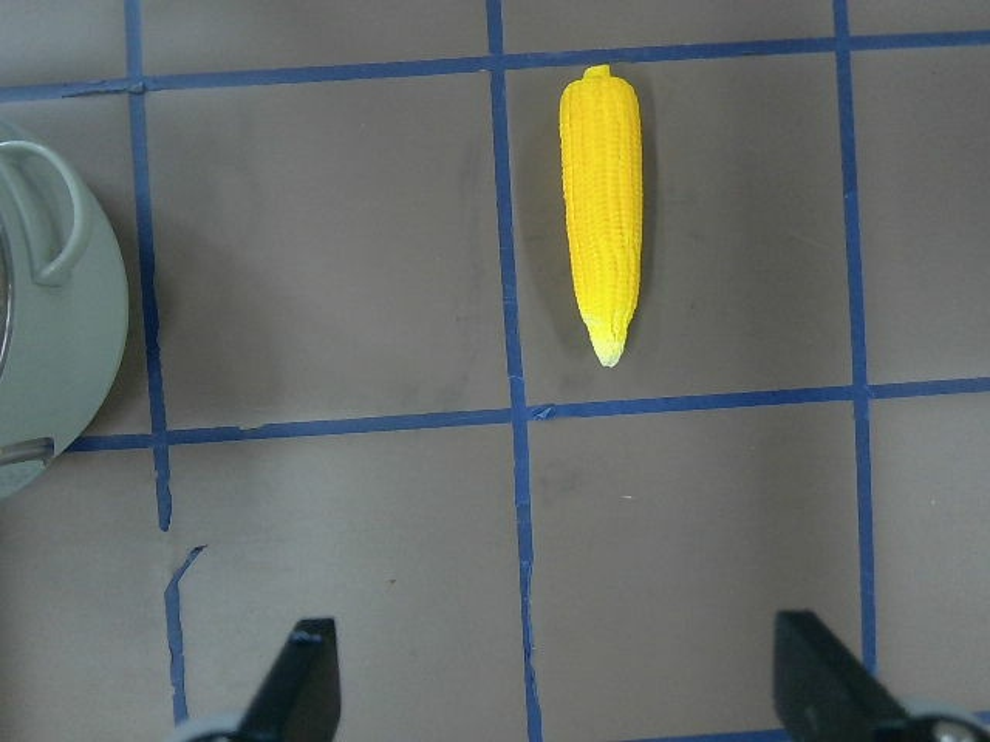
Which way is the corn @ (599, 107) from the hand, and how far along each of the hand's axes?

Head 47 mm to the right, 191 mm up and 303 mm forward.

